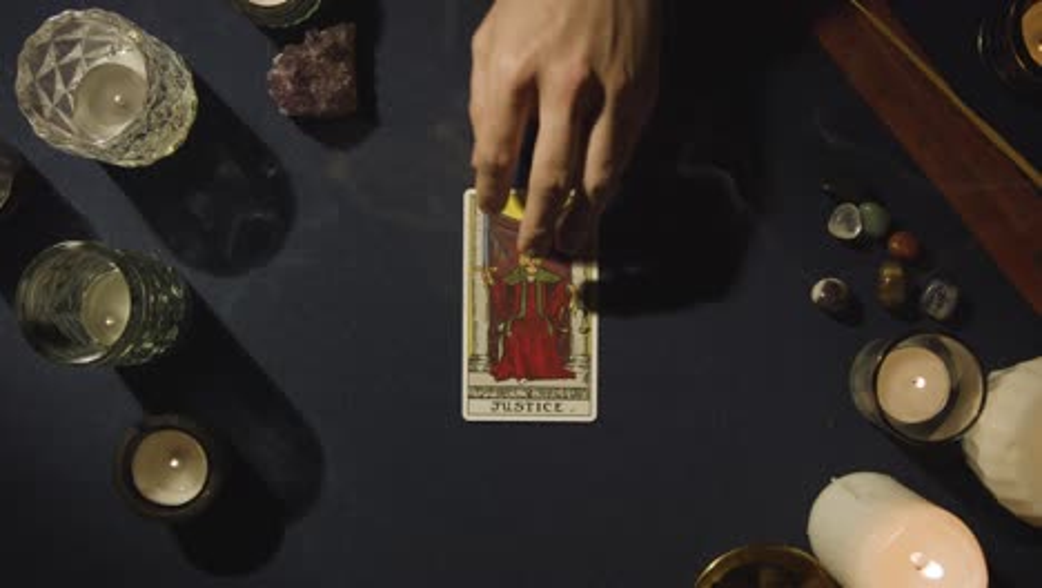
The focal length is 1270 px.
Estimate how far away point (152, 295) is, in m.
0.613
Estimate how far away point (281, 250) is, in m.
0.645
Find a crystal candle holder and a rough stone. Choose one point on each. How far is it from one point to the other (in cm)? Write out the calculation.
Crystal candle holder: at (105, 90), depth ≈ 63.2 cm
Rough stone: at (317, 74), depth ≈ 63.2 cm
Gap across the image ≈ 10.6 cm
Depth gap = 63.2 - 63.2 = 0.0 cm
Distance = sqrt(gap across the image^2 + depth gap^2) = sqrt(10.6^2 + 0.0^2) = 10.6 cm
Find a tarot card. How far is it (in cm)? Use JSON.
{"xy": [524, 326], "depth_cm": 64.2}
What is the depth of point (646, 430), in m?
0.637
